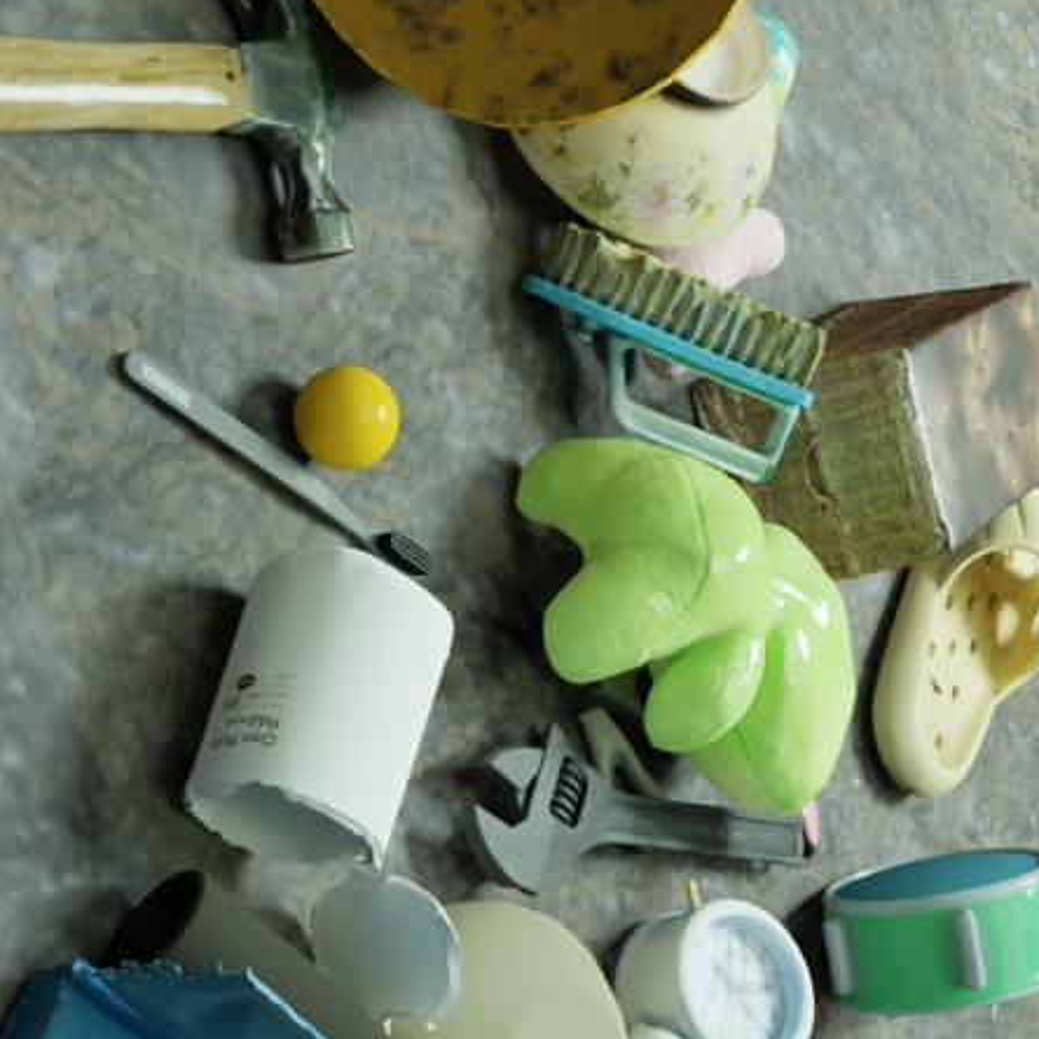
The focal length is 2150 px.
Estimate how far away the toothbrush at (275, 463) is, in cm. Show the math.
Opposite edges: (116, 357), (431, 574)
Actual span across the view ~ 14.6 cm
Apparent span = sqrt((431 - 116)**2 + (574 - 357)**2) = 383 px
Distance from the camera = focal length * actual span / apparent span = 2150 * 14.6 / 383 = 82.0 cm
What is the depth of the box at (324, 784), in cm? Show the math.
Opposite edges: (357, 550), (369, 1018)
Actual span across the view ~ 17.2 cm
Apparent span = sqrt((369 - 357)**2 + (1018 - 550)**2) = 468 px
Distance from the camera = focal length * actual span / apparent span = 2150 * 17.2 / 468 = 79.0 cm
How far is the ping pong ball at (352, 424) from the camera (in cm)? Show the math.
Opposite edges: (291, 417), (401, 417)
Actual span across the view ~ 4.2 cm
Apparent span = 401 - 291 = 110 px
Distance from the camera = focal length * actual span / apparent span = 2150 * 4.2 / 110 = 82.1 cm
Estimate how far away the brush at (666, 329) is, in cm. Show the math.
Opposite edges: (521, 285), (806, 411)
Actual span across the view ~ 13.9 cm
Apparent span = sqrt((806 - 521)**2 + (411 - 285)**2) = 312 px
Distance from the camera = focal length * actual span / apparent span = 2150 * 13.9 / 312 = 95.8 cm
